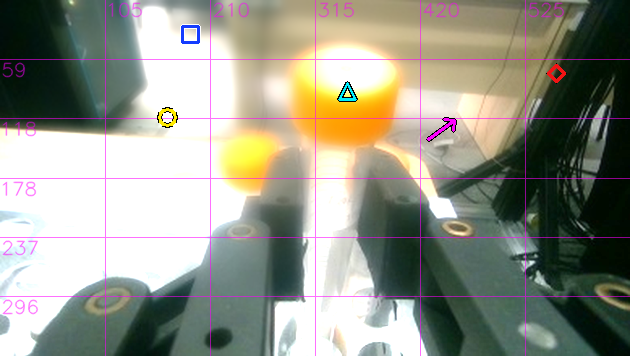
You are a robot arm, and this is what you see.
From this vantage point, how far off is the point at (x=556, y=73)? 41.1 inches
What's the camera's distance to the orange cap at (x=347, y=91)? 2.2 inches
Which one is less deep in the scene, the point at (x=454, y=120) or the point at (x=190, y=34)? The point at (x=454, y=120)
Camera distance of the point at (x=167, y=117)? 70.9 inches
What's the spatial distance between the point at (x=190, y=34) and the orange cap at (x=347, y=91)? 134.0 inches
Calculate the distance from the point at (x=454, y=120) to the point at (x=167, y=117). 61.6 inches
